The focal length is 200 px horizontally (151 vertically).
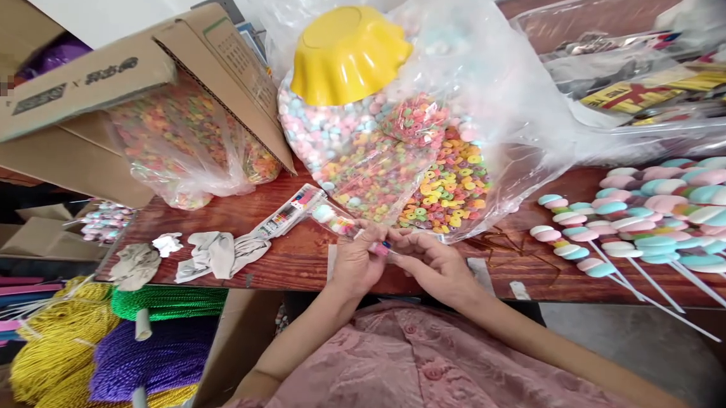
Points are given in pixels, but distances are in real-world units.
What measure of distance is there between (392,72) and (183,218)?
652mm

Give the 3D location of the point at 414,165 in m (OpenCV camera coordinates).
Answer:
(0.087, -0.088, 0.368)

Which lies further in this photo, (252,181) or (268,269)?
(252,181)

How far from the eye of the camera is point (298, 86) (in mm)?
431

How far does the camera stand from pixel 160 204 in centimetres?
53.6

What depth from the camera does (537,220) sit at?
35.1 centimetres

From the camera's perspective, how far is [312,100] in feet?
1.402

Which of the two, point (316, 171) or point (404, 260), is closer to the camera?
point (404, 260)

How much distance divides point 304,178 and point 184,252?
37.1 centimetres

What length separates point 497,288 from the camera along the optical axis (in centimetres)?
30.1

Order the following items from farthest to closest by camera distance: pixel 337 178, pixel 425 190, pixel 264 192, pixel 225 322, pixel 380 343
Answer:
pixel 225 322, pixel 264 192, pixel 337 178, pixel 425 190, pixel 380 343

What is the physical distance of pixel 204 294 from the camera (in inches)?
29.14

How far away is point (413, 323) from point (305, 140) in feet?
1.605

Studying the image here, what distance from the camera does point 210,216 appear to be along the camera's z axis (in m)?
0.468

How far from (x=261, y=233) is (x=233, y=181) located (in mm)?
168

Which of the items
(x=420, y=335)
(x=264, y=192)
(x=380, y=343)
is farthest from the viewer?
(x=264, y=192)

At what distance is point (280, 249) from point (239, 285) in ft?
0.392

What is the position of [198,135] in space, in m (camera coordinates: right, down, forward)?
(-0.422, -0.232, 0.478)

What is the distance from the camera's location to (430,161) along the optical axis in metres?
0.351

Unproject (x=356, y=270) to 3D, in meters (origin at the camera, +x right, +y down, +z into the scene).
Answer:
(-0.008, 0.108, 0.239)

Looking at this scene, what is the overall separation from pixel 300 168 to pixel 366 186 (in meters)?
0.208

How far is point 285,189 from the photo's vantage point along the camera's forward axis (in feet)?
1.542
